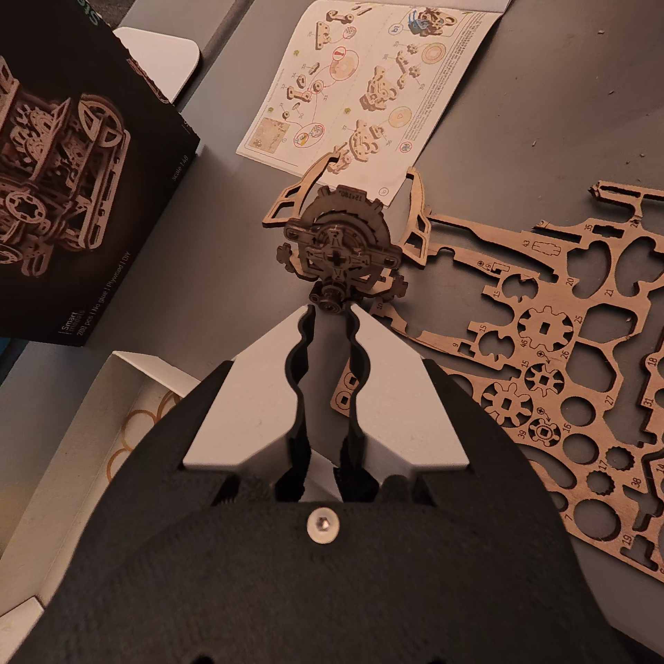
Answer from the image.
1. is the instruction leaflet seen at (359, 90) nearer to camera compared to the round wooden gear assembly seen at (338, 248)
no
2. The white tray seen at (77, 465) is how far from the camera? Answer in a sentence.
By my estimate, the white tray seen at (77, 465) is 18.3 cm from the camera.
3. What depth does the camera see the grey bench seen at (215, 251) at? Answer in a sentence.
Looking through the camera, the grey bench seen at (215, 251) is about 21.2 cm away.
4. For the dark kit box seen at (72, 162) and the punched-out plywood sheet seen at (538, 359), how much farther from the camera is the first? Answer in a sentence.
The dark kit box seen at (72, 162) is farther from the camera than the punched-out plywood sheet seen at (538, 359) by 3.6 cm.
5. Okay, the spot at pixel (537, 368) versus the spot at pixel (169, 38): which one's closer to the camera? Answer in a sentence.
Of the spot at pixel (169, 38) and the spot at pixel (537, 368), the one nearer the lens is the spot at pixel (537, 368).
